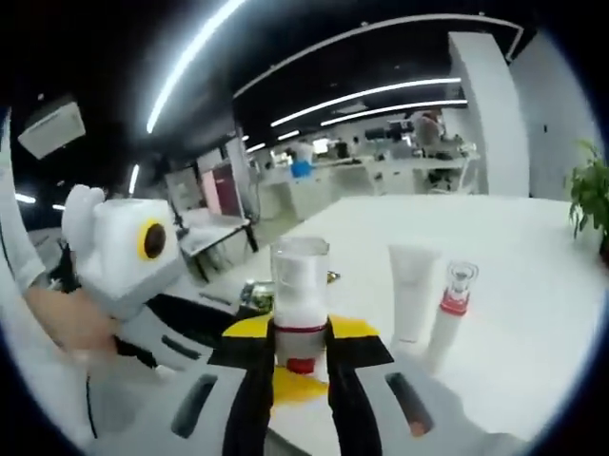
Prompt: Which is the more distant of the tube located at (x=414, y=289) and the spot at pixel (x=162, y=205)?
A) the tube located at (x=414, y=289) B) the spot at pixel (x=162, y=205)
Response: A)

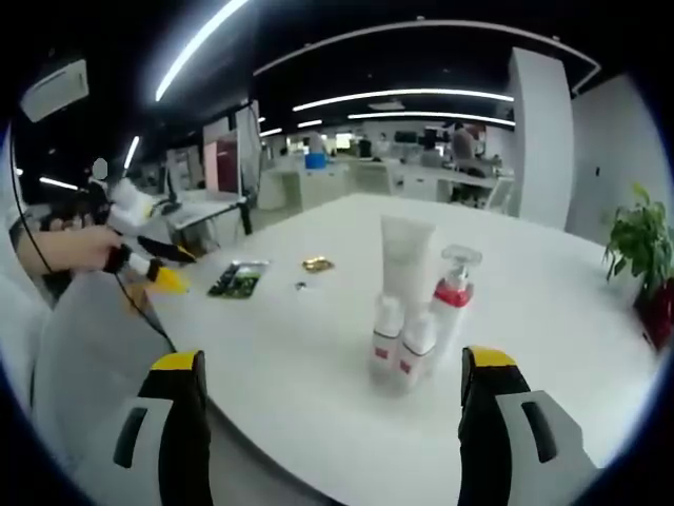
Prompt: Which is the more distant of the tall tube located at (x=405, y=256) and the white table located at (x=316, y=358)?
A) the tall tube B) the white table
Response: B)

